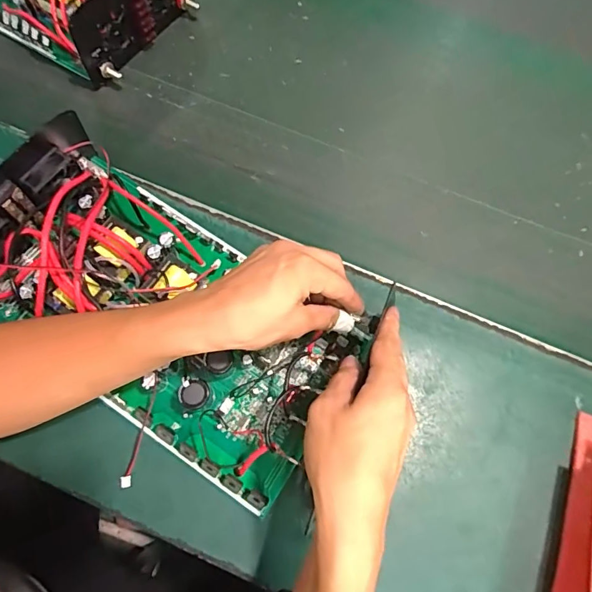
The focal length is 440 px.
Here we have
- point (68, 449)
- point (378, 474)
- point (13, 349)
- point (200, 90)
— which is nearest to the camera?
point (378, 474)

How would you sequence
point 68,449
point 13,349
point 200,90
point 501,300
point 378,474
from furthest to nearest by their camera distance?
1. point 200,90
2. point 501,300
3. point 68,449
4. point 13,349
5. point 378,474

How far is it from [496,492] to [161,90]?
547 millimetres

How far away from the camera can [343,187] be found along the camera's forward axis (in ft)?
1.61

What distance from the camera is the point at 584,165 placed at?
528 millimetres

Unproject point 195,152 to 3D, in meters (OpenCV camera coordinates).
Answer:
(-0.114, -0.165, 0.489)

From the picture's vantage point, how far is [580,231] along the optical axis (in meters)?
0.50

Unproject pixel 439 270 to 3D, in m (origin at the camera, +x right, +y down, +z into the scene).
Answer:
(0.152, -0.028, 0.469)

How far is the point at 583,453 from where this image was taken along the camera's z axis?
1.323ft

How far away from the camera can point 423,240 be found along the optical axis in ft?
1.58

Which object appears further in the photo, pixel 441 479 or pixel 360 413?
pixel 441 479

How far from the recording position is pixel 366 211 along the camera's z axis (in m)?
0.49

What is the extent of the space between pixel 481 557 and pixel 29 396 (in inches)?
14.78

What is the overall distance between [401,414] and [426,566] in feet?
0.56

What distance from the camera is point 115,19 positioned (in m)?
0.47

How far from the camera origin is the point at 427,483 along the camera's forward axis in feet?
1.28

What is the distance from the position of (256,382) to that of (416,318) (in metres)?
0.17

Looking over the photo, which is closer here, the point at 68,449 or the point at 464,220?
the point at 68,449

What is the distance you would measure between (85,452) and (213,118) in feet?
1.23

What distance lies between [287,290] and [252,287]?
25 millimetres

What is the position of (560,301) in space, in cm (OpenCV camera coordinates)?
(27.3, 0.5, 46.3)

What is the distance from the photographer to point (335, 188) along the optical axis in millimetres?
489

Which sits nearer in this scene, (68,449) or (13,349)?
(13,349)
